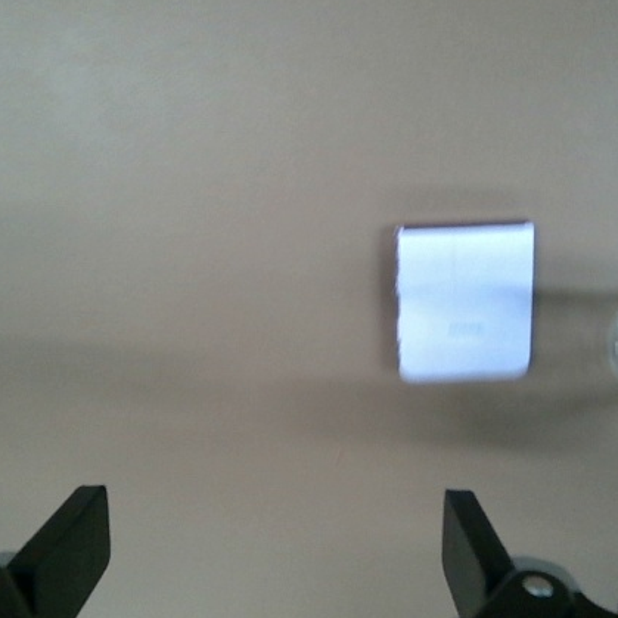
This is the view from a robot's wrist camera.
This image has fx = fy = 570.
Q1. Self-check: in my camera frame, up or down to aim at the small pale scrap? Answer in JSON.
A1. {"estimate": "up"}

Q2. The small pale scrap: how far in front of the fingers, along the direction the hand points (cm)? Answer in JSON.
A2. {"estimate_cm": 15.4}

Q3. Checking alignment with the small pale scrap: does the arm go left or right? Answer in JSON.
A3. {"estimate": "right"}

